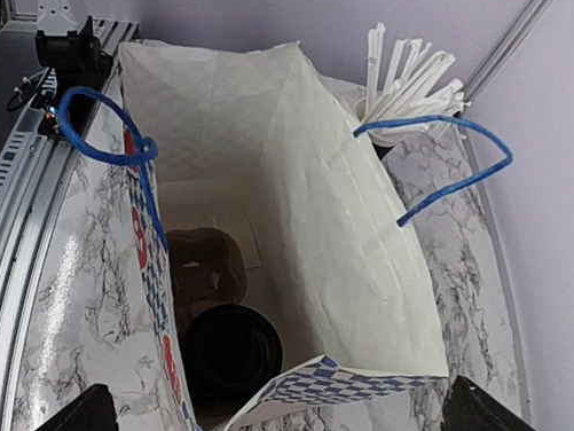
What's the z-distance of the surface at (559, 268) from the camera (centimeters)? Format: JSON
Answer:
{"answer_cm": 53.0}
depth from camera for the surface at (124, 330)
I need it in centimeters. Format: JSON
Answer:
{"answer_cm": 41.4}
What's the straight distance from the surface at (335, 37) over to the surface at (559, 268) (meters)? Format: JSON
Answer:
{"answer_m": 0.591}
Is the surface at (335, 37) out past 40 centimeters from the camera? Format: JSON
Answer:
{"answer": true}
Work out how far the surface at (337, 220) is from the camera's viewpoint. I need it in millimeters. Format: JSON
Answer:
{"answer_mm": 304}
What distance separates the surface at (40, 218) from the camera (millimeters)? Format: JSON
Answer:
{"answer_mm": 446}
